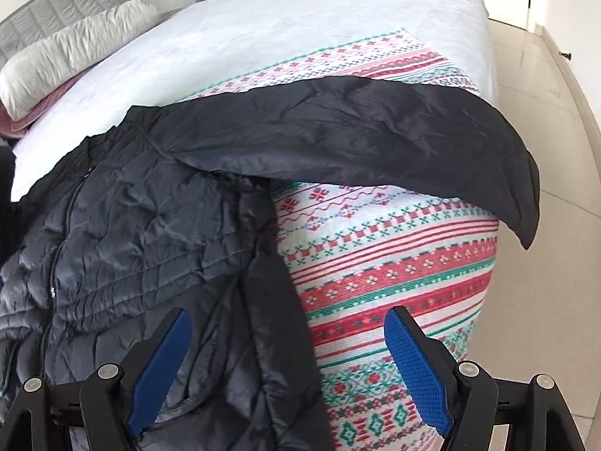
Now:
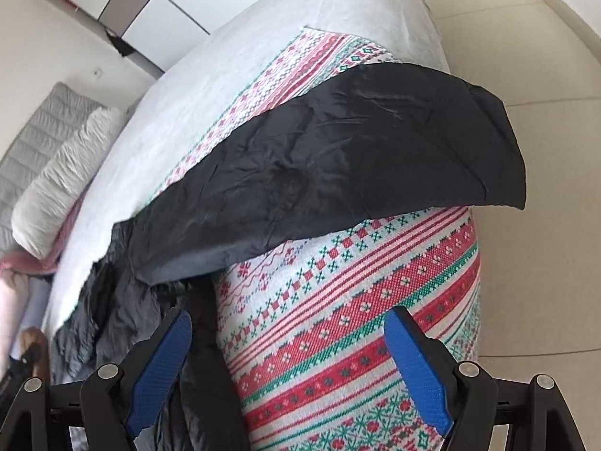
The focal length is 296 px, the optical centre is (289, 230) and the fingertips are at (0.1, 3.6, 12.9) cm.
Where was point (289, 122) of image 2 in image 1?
[398, 98]
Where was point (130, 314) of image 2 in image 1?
[154, 195]
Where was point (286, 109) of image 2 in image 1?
[392, 86]
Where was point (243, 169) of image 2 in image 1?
[342, 111]
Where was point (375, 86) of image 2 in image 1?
[474, 111]
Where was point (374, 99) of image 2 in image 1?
[472, 119]
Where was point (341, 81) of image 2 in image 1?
[446, 92]
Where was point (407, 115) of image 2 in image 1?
[491, 143]
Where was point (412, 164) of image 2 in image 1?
[489, 177]
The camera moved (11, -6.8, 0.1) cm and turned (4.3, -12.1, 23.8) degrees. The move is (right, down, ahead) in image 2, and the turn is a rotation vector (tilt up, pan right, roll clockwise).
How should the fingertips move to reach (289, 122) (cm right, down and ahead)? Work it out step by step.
Same point in image 1: (398, 98)
Lens distortion: large, but it mostly cancels out here
Without the rotation = (398, 98) rotated by (-4.3, 12.1, -23.8) degrees = (404, 67)
Disparity in x = 404 - 289 = 115 px
Pixels from centre = 404 - 289 = 115 px
Depth = (focal length · move right - pixels from centre · move ahead) / disparity = (296 · 11 - 115 · 0.1) / 115 = (3256 - 11.5) / 115 = 3244.5 / 115 = 28.2 cm
Right of the camera ≈ 0.1 cm
Down from the camera ≈ -10.9 cm
From the fingertips = (right, down, depth) - fingertips = (0.1, -10.9, 28.2) - (0.1, 3.6, 12.9) = (0.0, -14.5, 15.3) cm
Is that point where the fingertips would close? no
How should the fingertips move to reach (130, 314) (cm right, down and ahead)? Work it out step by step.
Same point in image 1: (154, 195)
Lens distortion: too large to triangulate
Estimated depth ≈ 29.7 cm
Right of the camera ≈ -18.3 cm
Down from the camera ≈ 9.7 cm
From the fingertips = (right, down, depth) - fingertips = (-18.3, 9.7, 29.7) - (0.1, 3.6, 12.9) = (-18.4, 6.1, 16.8) cm
Is that point where the fingertips would close? no
